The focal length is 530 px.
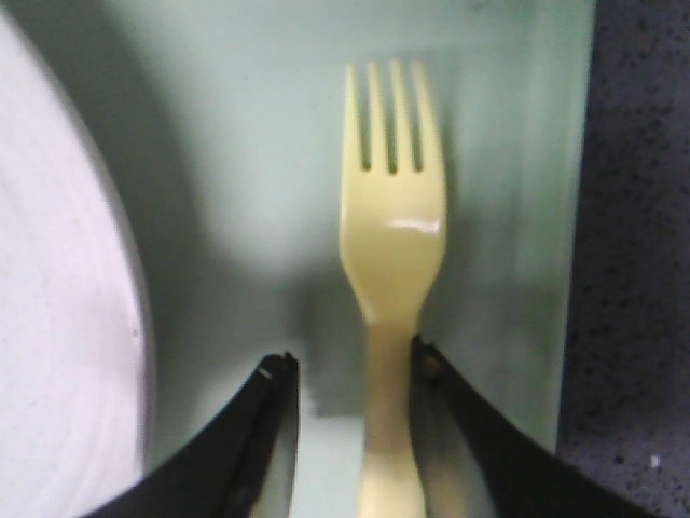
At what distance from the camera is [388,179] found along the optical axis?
123 mm

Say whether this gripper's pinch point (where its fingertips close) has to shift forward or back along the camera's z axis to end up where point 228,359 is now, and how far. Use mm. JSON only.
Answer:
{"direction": "forward", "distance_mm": 24}

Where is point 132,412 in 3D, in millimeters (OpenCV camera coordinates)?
(-48, 38, 122)

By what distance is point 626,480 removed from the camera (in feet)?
0.453

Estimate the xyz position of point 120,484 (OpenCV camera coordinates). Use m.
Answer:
(-0.052, 0.056, 0.126)

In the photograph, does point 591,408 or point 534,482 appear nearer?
point 534,482

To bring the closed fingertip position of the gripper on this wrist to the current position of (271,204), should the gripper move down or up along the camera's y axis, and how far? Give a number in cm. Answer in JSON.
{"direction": "up", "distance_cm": 4.2}

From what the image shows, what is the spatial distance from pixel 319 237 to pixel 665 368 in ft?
0.300

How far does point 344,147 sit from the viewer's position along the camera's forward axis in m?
0.124

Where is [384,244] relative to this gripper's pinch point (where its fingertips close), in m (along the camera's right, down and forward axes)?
(0.007, -0.032, 0.008)

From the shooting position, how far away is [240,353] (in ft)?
0.458

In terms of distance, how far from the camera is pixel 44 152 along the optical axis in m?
0.121

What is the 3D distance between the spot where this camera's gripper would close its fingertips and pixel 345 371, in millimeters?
21

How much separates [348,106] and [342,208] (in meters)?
0.024

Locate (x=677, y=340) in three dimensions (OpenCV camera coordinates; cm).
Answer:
(8.2, 2.3, 13.1)

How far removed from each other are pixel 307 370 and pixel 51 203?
0.248ft

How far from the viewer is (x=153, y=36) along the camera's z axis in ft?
0.416

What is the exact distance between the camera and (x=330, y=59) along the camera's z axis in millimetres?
124

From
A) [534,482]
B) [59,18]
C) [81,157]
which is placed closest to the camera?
[534,482]

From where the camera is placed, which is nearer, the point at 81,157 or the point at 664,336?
the point at 81,157

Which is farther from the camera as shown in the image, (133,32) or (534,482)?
(133,32)

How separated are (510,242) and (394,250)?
29 millimetres

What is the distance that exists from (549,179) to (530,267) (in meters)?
0.021

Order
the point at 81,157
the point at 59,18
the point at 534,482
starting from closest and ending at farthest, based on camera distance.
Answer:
the point at 534,482
the point at 81,157
the point at 59,18

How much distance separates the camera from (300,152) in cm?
12.9

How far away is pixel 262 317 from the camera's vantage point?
0.137 meters

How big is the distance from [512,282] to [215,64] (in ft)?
0.290
